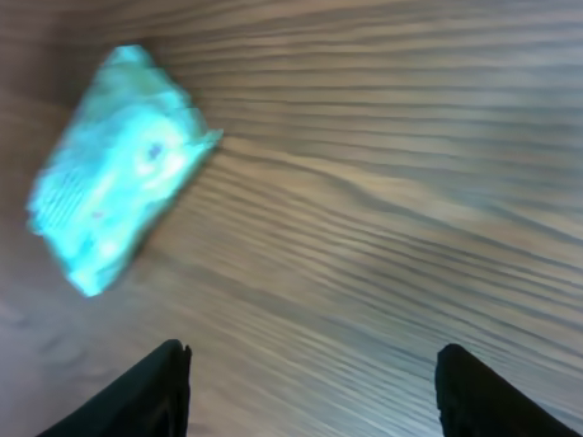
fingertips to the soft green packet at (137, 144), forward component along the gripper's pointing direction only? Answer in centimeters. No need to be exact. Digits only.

14

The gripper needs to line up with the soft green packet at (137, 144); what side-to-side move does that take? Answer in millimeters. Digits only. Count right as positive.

-99

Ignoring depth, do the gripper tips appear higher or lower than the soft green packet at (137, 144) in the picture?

lower

